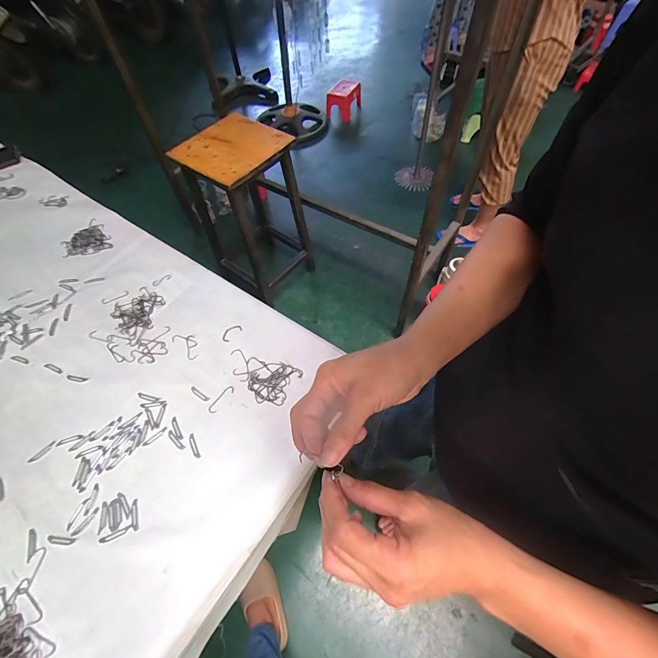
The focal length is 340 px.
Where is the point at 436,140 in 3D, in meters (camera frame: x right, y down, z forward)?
(0.637, -1.120, 2.027)

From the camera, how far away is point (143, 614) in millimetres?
340

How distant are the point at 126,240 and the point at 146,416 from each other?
1.182ft

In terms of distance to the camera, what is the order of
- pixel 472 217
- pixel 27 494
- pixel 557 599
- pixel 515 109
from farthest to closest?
1. pixel 472 217
2. pixel 515 109
3. pixel 27 494
4. pixel 557 599

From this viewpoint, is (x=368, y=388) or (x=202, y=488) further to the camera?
(x=202, y=488)

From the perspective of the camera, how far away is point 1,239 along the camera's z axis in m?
0.653

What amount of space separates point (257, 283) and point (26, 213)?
2.655ft

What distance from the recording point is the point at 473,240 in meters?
1.572

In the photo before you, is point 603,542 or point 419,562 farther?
point 603,542

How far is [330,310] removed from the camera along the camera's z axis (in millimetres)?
1517

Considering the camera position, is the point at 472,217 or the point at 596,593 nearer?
the point at 596,593

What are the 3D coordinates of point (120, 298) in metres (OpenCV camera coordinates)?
(-0.342, -0.051, 0.559)

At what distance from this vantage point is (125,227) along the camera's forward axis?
2.123 feet

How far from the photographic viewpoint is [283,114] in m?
2.235

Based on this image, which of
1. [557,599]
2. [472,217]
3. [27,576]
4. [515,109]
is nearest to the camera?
[557,599]

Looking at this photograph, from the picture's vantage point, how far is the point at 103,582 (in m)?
0.355

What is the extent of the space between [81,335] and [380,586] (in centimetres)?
53.7

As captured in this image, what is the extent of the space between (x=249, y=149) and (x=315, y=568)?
1.285 meters

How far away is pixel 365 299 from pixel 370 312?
7.7cm

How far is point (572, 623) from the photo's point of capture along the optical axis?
19.9 cm

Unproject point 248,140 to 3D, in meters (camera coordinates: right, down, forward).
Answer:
(-0.260, -0.608, 1.097)

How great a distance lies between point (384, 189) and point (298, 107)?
0.908 m

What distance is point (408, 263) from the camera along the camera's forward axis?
1586mm
